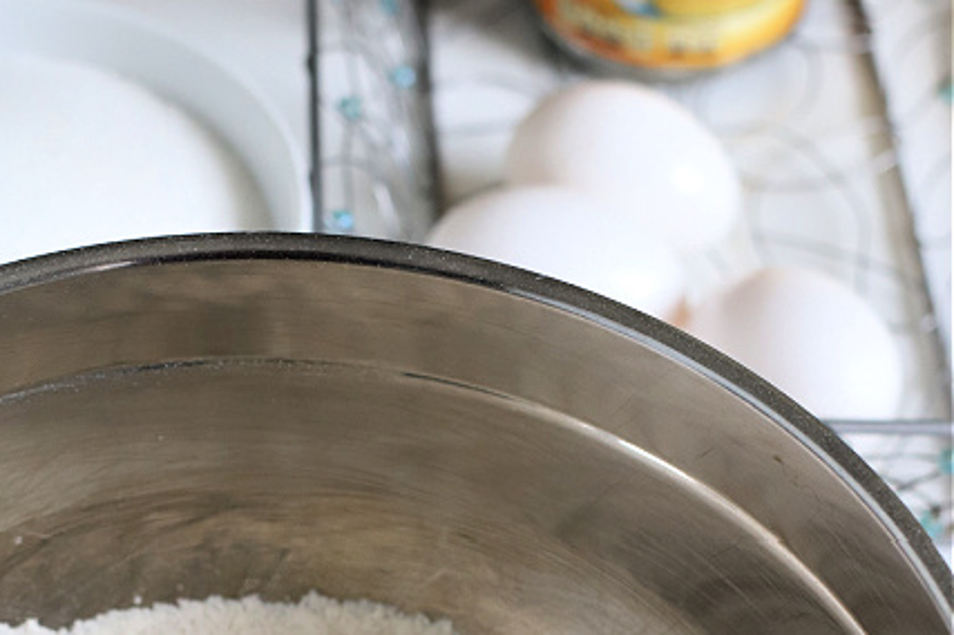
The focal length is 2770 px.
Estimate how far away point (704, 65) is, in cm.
74.8
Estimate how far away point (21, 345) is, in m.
0.569
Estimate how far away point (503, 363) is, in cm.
56.8
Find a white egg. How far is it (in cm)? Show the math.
Position in the image: (566, 242)
Edge pixels: (450, 209), (682, 278)
Span in pixels = sqrt((682 - 450)**2 + (278 - 209)**2) = 242 px
True span ~ 5.7 cm
Depth = focal length * true span / span in pixels = 2770 * 5.7 / 242 = 65.2 cm
